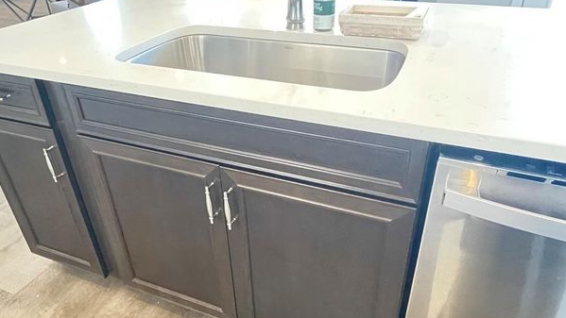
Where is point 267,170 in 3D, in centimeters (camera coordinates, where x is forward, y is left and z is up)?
(95, 4, -3)

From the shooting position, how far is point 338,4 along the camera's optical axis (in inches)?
62.6

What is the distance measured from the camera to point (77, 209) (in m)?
1.33

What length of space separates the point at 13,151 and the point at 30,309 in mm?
628

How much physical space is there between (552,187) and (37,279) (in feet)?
5.85

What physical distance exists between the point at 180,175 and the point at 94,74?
33 centimetres

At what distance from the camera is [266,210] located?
1014mm

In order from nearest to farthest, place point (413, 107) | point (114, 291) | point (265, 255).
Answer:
point (413, 107) → point (265, 255) → point (114, 291)

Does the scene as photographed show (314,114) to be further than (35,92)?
No

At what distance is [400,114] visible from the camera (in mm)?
744

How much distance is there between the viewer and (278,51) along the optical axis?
1.33 m

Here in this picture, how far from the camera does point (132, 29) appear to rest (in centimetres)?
131

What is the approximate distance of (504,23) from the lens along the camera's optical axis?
1.27 metres

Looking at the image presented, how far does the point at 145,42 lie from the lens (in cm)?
121

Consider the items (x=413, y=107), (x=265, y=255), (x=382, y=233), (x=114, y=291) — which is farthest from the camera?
(x=114, y=291)

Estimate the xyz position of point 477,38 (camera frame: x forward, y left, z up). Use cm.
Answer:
(114, -54, 34)

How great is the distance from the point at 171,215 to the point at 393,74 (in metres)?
0.77

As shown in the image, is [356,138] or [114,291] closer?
[356,138]

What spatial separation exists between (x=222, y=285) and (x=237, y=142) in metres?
0.52

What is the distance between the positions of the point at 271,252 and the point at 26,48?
91 cm

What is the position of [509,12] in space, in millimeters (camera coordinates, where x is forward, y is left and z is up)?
(1385, -768, 499)

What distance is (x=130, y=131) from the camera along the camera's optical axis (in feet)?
3.48

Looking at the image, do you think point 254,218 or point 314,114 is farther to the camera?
point 254,218
